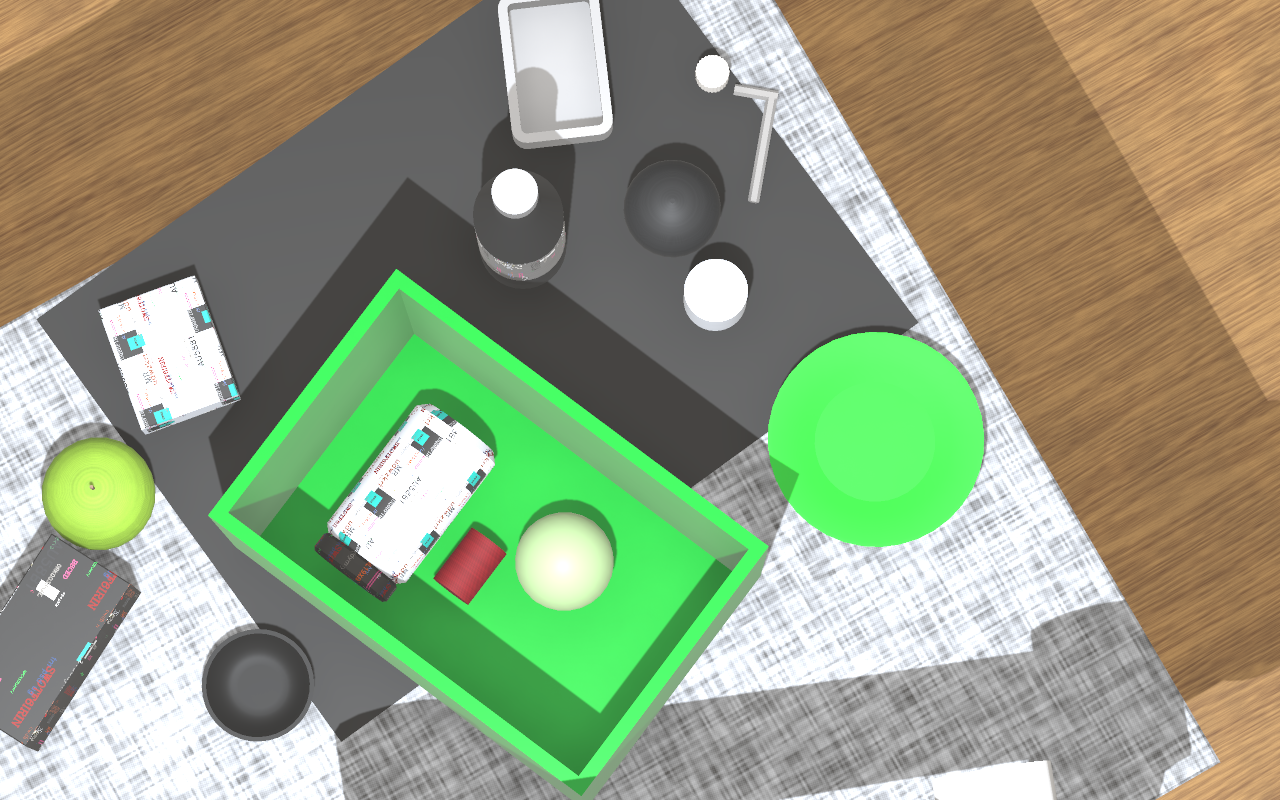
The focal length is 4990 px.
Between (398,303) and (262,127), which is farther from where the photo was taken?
(262,127)

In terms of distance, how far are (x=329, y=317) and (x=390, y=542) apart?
18.2cm

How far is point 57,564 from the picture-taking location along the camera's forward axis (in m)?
3.355

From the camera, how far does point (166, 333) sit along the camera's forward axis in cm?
341.2

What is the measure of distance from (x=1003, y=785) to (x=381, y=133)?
2.557 feet

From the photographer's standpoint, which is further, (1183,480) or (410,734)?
(1183,480)

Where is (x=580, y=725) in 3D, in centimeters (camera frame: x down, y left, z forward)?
(22.2, 4.1, 340.6)

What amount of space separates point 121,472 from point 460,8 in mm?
1057

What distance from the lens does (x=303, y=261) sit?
3.448 metres

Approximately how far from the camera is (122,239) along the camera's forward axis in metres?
4.304

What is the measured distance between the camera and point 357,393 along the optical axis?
3382 millimetres

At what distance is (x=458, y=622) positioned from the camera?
3.415 meters

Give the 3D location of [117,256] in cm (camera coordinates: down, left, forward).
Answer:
(-12.4, 45.0, 430.2)

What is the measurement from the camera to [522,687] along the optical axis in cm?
340.9

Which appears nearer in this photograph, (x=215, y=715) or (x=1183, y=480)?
(x=215, y=715)

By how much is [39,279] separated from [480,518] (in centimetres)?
98.4

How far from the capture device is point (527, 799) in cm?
340.4
